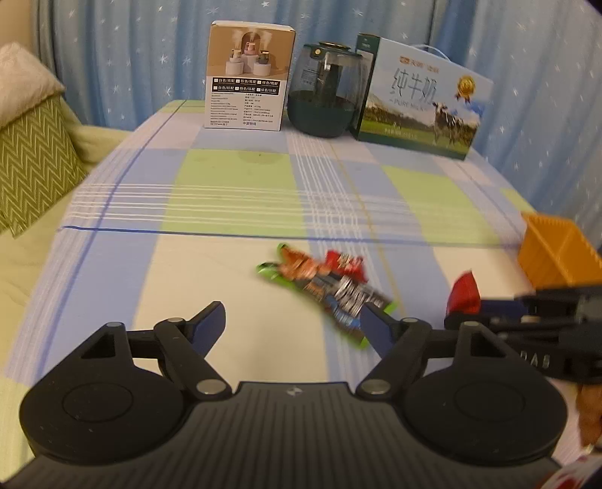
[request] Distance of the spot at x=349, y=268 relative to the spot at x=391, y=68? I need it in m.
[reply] around 0.373 m
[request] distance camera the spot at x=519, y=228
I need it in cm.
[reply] around 37.4 cm
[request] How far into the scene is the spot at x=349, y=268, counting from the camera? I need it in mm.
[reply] around 243 mm
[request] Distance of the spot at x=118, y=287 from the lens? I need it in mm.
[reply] around 204 mm
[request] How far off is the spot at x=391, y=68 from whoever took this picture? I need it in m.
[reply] around 0.398 m
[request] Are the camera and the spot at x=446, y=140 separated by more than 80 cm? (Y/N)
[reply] N
